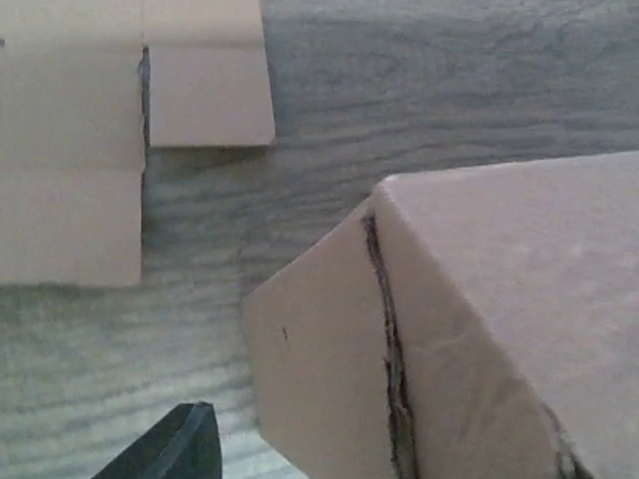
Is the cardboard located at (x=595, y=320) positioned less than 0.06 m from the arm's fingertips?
yes

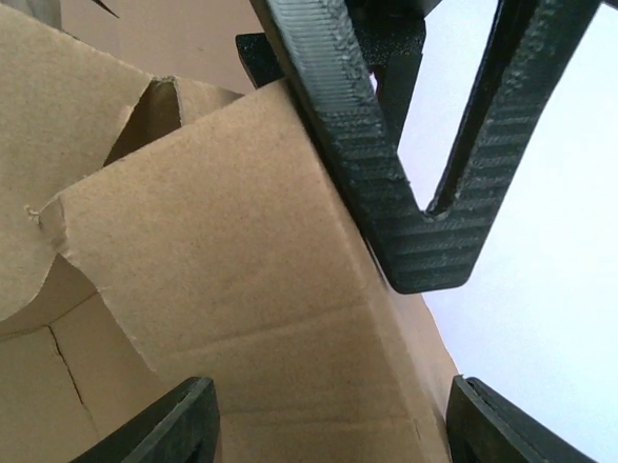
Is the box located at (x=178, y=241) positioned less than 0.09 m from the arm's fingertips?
yes

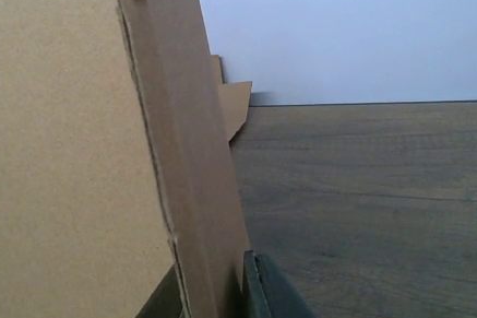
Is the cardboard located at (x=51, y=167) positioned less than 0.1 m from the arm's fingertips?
yes

